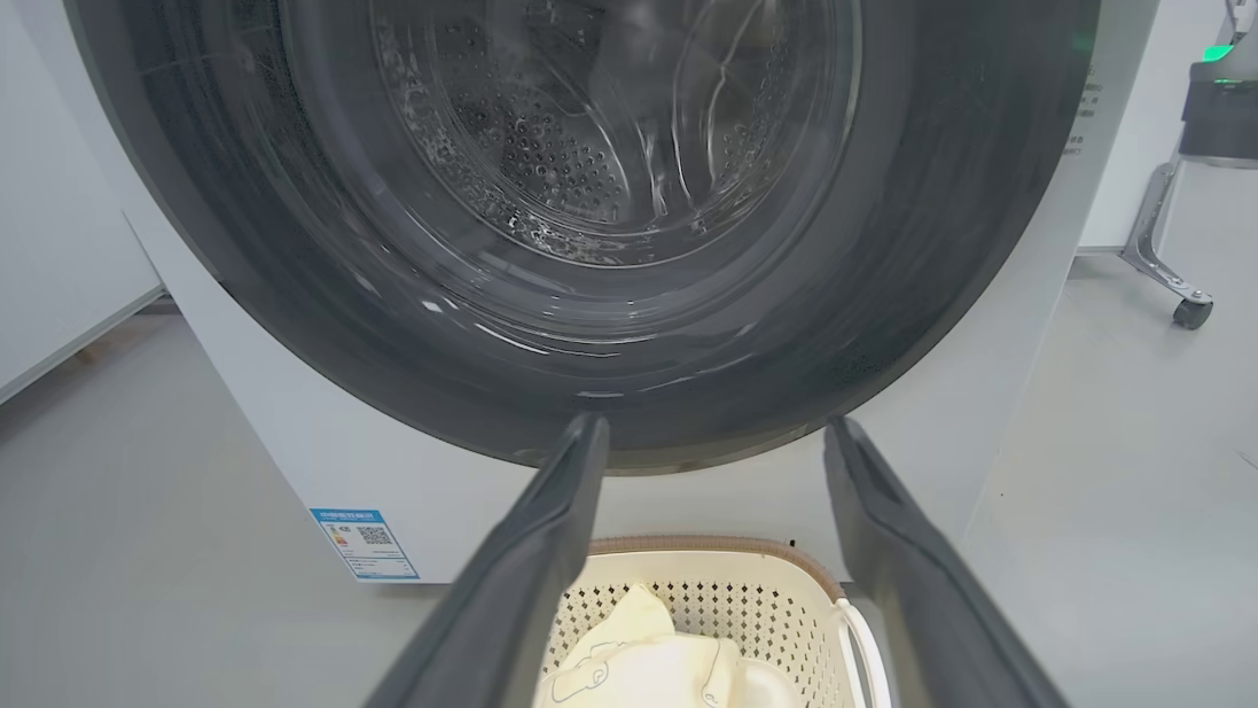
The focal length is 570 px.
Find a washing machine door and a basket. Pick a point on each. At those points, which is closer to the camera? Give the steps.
Washing machine door: pixel (934, 239), depth ≈ 29.1 cm
Basket: pixel (717, 588), depth ≈ 45.6 cm
Depths: 29.1 < 45.6
Closer to the camera: washing machine door
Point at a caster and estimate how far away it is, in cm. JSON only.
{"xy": [1193, 312], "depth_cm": 92.6}
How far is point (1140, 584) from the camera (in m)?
0.549
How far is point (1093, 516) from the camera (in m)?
0.622
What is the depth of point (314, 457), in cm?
44.2
